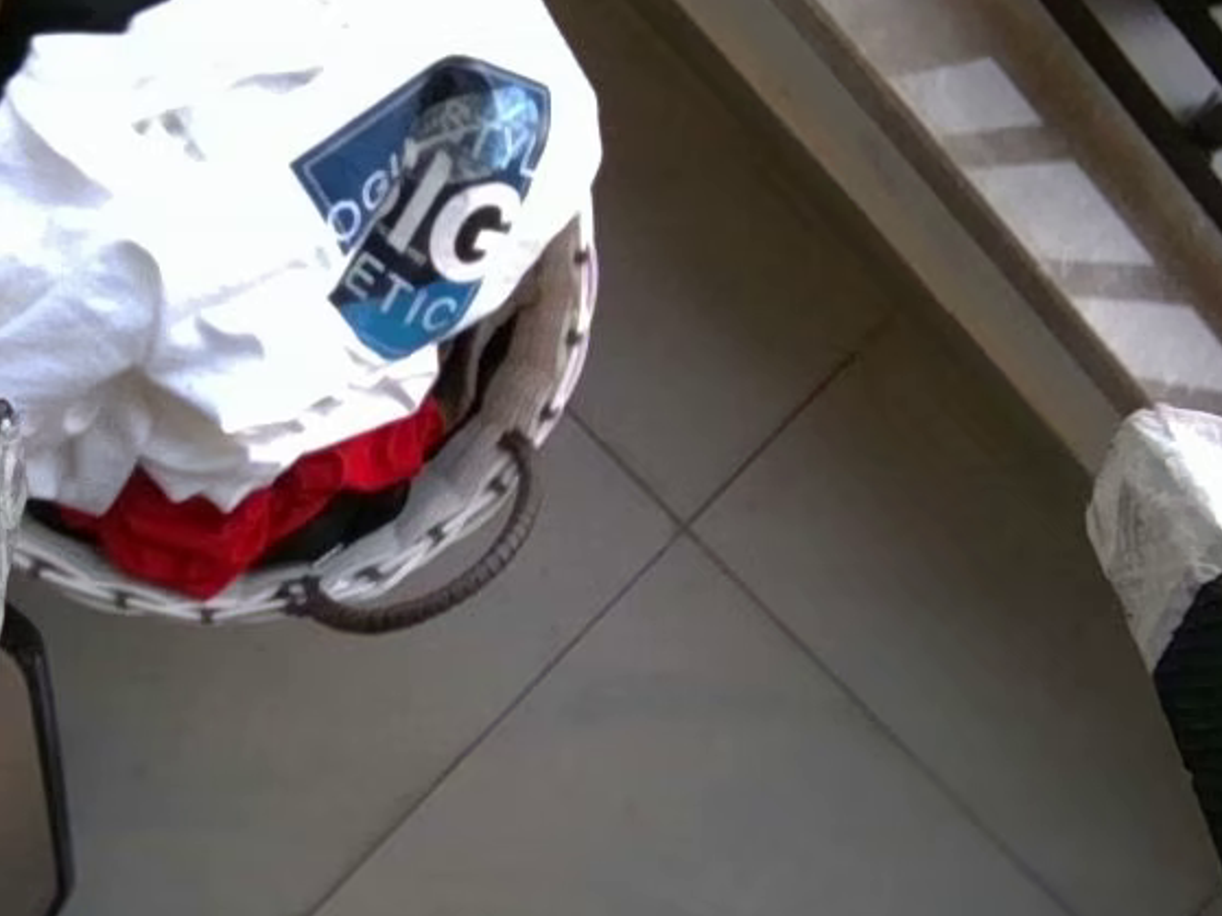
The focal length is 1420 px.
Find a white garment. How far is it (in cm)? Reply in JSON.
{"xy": [265, 184], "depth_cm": 57.2}
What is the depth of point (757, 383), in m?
1.15
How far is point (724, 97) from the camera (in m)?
1.09
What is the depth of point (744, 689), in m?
1.21
